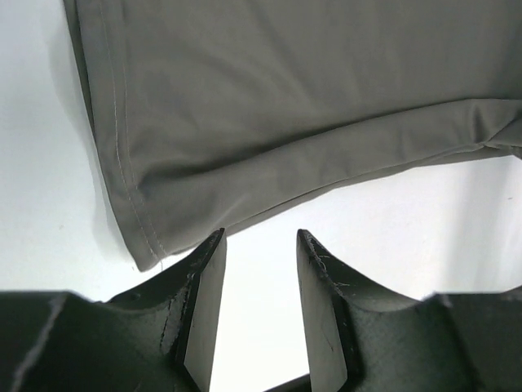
After going 0.052 m forward, am I still short of the grey cloth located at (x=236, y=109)? True or false?
True
How far does the grey cloth sit to either side of the jaws?
Left by 0.017 m
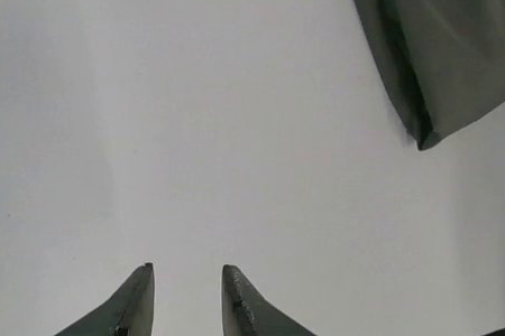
After going 0.14 m forward, am I still short of the grey cloth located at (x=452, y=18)? True or false?
True
How far does the grey cloth sit to either side of the jaws?
Right by 0.235 m
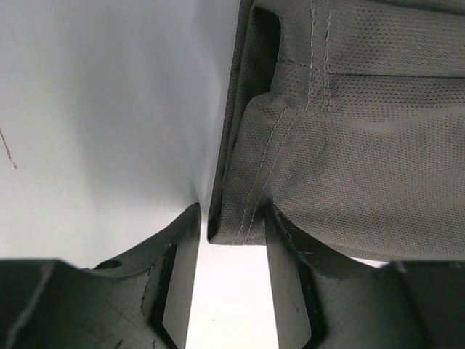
How far does the grey cloth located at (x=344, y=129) sit to either side of the jaws?
Right by 0.050 m
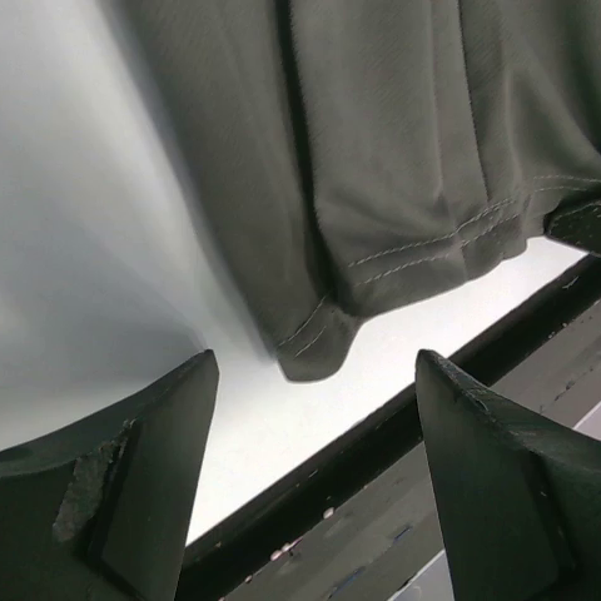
How far does the grey cloth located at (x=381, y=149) sit to either side of the jaws?
Right by 0.020 m
